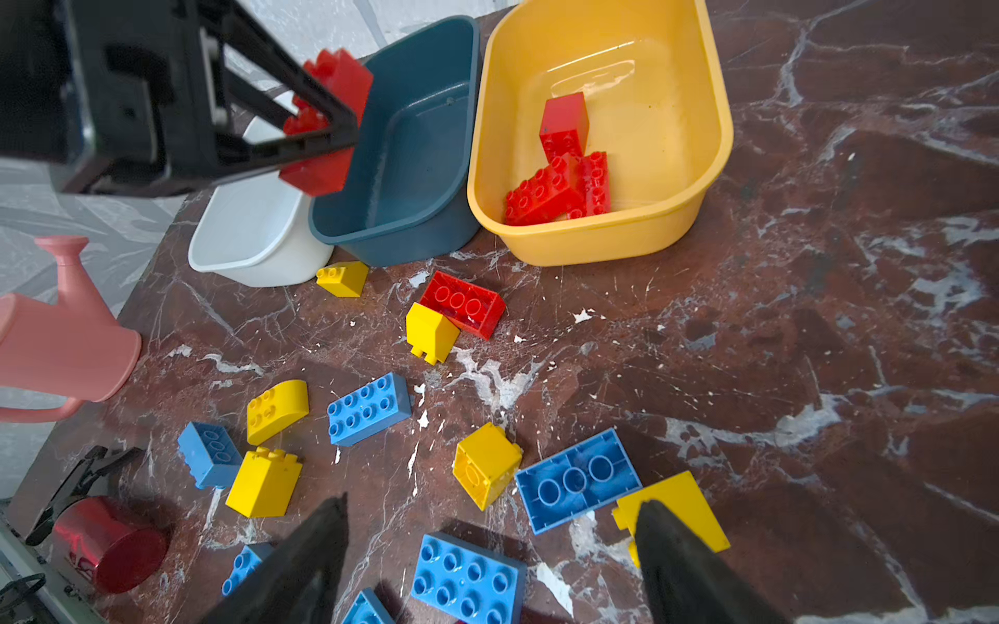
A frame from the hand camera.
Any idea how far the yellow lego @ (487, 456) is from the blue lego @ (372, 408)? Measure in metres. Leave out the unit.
0.102
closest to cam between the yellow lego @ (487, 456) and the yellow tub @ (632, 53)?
yellow lego
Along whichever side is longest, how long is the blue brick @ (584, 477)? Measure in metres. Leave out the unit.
0.065
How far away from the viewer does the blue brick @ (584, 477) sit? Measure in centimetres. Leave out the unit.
19.8
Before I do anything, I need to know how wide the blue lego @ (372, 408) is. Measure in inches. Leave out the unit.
1.4
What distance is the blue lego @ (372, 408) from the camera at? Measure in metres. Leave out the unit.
0.270
